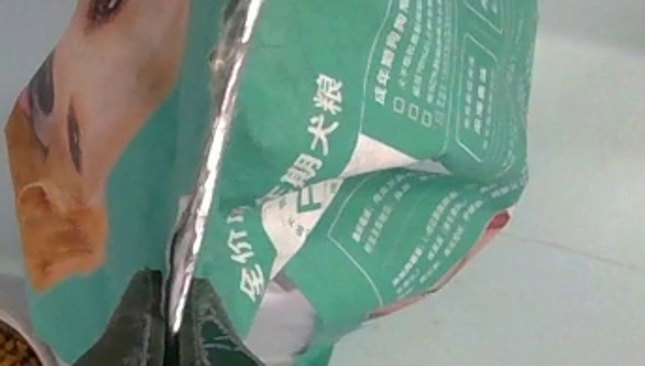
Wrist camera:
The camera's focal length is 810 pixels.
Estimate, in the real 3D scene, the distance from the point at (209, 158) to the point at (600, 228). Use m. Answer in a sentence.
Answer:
The Euclidean distance from the point at (209, 158) to the point at (600, 228) measures 0.376 m.
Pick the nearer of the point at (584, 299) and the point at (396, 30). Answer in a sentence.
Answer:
Of the two, the point at (584, 299) and the point at (396, 30), the one nearest the camera is the point at (396, 30).
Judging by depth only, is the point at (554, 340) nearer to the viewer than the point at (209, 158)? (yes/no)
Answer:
no
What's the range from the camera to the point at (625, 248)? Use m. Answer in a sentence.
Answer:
The distance between the lens and the point at (625, 248) is 0.454 m.
